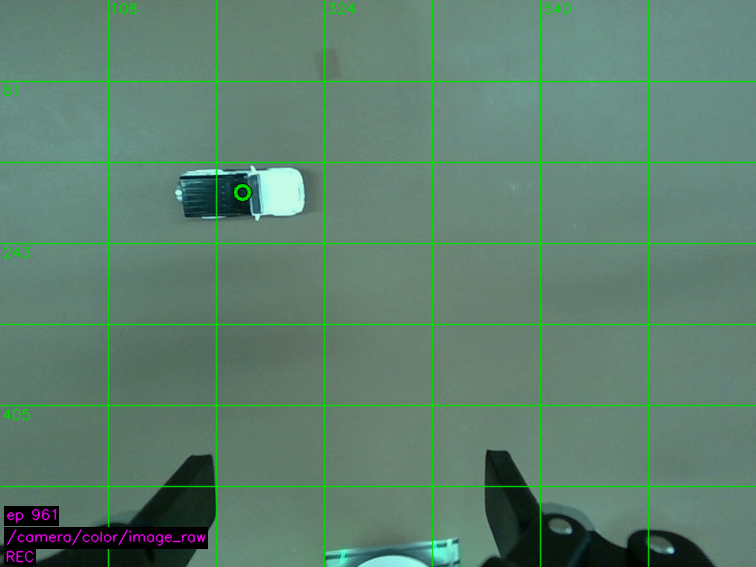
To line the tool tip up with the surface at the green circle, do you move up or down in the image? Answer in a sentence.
In image space, the end effector points at the surface at the green circle after moving up.

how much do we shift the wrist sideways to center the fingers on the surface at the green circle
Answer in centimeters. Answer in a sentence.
The horizontal offset in the image from the tool tip to the surface at the green circle is 13.6 cm left.

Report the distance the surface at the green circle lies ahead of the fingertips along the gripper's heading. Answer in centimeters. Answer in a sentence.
In the pointing direction, the distance still to close between the jaws and the surface at the green circle is 32.8 cm.

